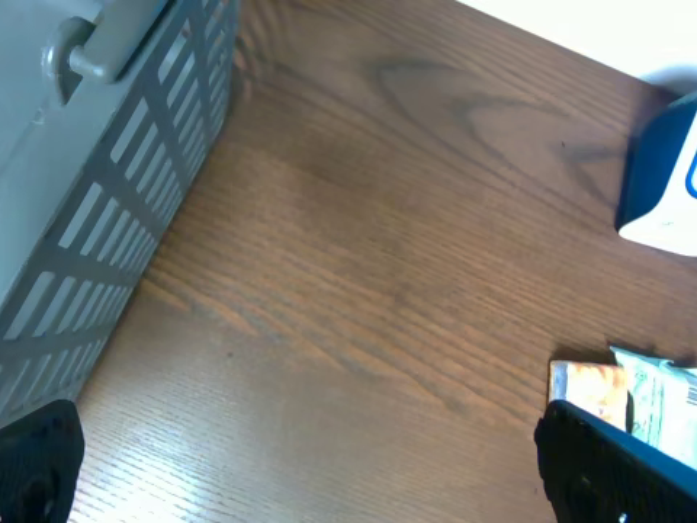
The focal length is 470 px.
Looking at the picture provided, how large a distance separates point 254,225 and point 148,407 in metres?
0.164

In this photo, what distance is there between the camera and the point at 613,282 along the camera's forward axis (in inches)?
17.15

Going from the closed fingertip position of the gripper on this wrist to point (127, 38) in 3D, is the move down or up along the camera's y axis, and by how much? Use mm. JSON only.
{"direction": "up", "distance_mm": 100}

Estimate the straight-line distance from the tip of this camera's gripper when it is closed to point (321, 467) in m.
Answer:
0.301

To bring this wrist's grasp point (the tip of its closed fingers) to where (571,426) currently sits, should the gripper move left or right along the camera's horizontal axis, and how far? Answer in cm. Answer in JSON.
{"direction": "right", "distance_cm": 4.9}

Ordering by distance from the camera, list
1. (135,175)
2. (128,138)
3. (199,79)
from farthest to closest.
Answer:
1. (199,79)
2. (135,175)
3. (128,138)

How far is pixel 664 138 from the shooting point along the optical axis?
1.347 ft

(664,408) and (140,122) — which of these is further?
(664,408)

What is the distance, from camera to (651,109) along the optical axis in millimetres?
469

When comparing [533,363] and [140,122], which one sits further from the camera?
[533,363]

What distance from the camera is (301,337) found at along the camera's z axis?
378 millimetres

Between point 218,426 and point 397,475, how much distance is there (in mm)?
146

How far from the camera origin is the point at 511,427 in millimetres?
400

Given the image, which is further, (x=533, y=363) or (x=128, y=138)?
(x=533, y=363)

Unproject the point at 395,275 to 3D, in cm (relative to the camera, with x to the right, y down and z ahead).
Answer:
(3.8, 1.2, 40.0)

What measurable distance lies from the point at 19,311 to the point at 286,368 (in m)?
0.243

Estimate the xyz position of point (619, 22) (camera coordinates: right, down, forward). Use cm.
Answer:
(22.8, -20.3, 41.9)

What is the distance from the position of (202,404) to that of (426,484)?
0.188 metres

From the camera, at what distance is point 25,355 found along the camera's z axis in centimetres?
17.2

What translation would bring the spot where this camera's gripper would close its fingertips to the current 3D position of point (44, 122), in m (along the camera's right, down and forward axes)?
(-0.080, -0.075, 0.036)

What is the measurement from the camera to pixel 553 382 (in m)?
0.399

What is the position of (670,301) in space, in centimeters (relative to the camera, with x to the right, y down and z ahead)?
(28.4, 3.6, 44.3)

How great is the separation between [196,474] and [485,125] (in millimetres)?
380

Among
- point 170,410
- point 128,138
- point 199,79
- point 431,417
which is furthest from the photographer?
point 431,417

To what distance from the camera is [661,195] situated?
39.0 centimetres

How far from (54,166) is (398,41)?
37.0 cm

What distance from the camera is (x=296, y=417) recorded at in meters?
0.368
